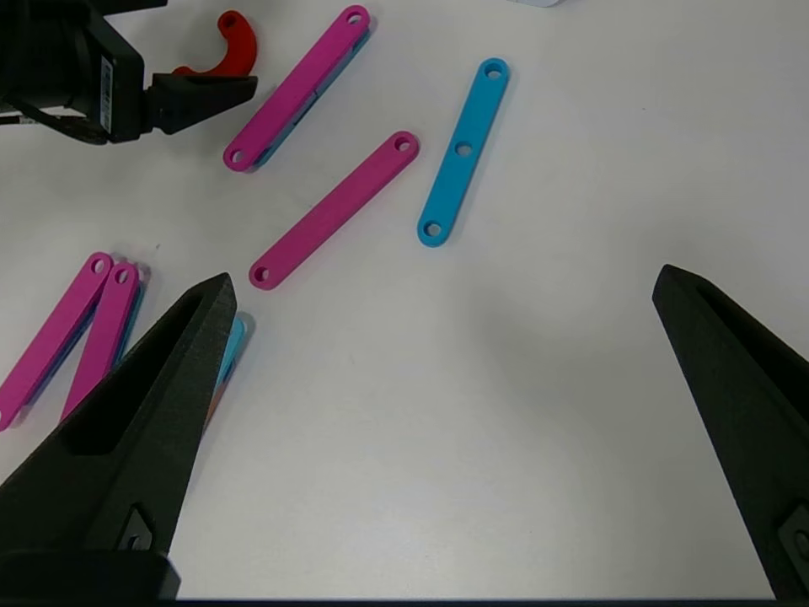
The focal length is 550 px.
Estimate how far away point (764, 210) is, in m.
0.277
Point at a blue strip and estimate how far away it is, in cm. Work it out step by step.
Location: (494, 72)
Edges: (428, 245), (500, 59)
Span in the image = sqrt((500 - 428)**2 + (245 - 59)**2) = 199 px
Actual span ~ 11.8 cm
Distance from the camera = focal length * actual span / span in the image = 550 * 11.8 / 199 = 32.6 cm
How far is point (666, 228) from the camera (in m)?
0.285
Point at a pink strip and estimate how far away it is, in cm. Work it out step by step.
Location: (382, 167)
Edges: (254, 285), (414, 136)
Span in the image = sqrt((414 - 254)**2 + (285 - 136)**2) = 219 px
Actual span ~ 12.9 cm
Distance from the camera = focal length * actual span / span in the image = 550 * 12.9 / 219 = 32.4 cm
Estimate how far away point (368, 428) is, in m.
0.295
